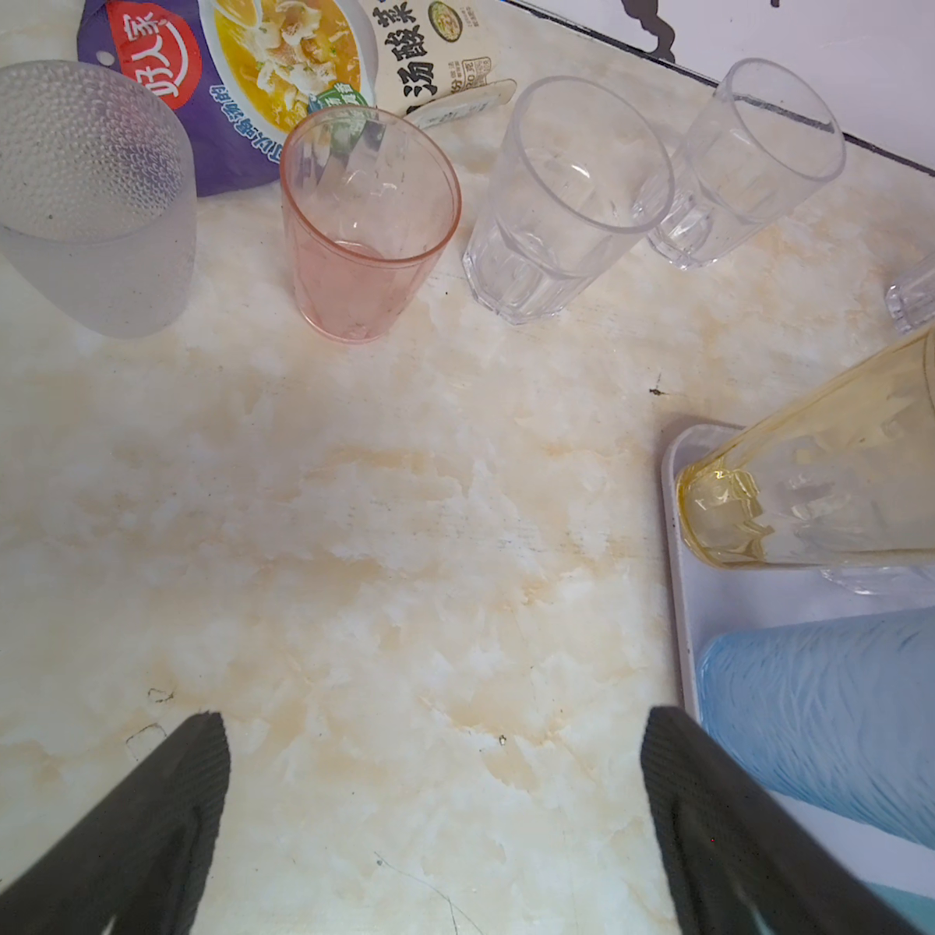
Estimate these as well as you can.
The tray at (721, 601) closer than 0.11m to the fingertips?
Answer: No
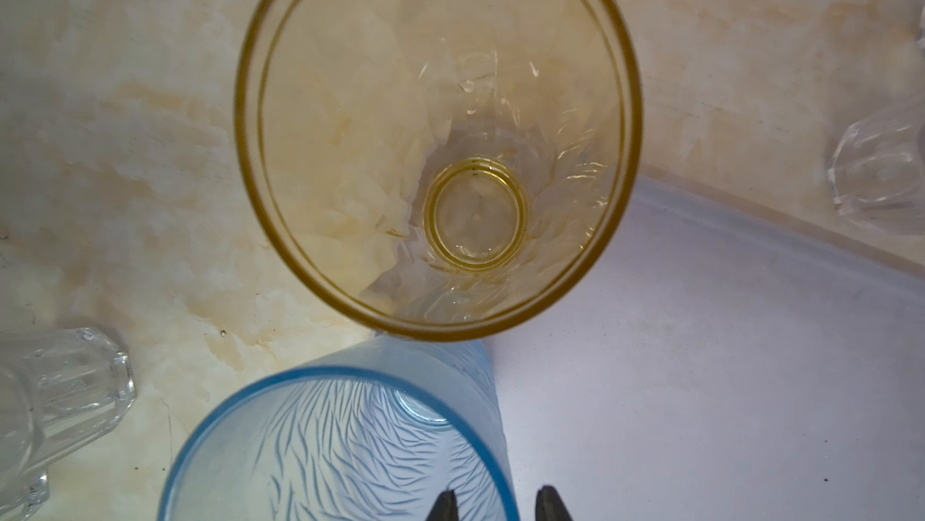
The tray at (760, 402) closer than 0.3m to the fingertips?
Answer: Yes
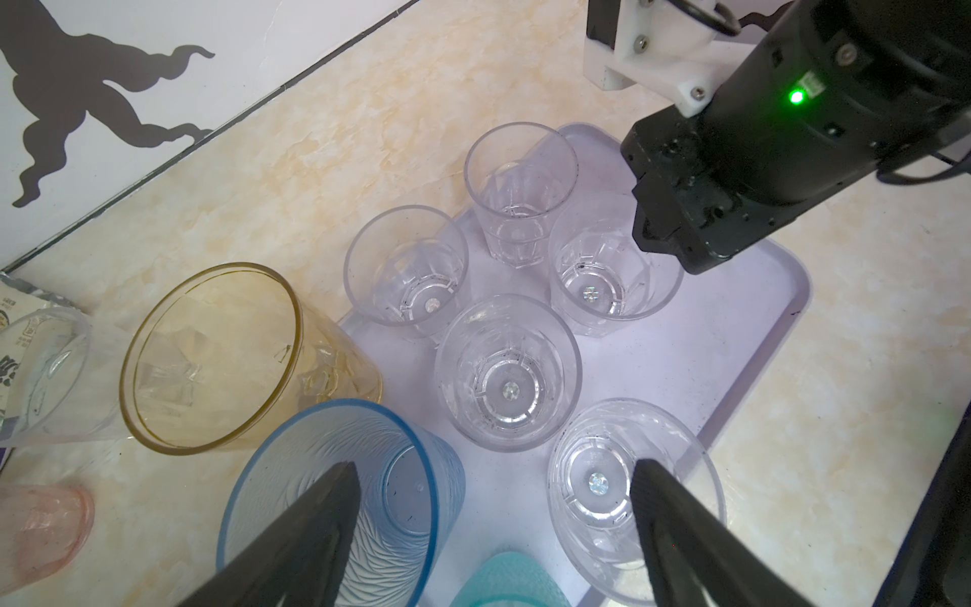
The tray at (689, 359) closer than 0.4m to the fingertips?
Answer: Yes
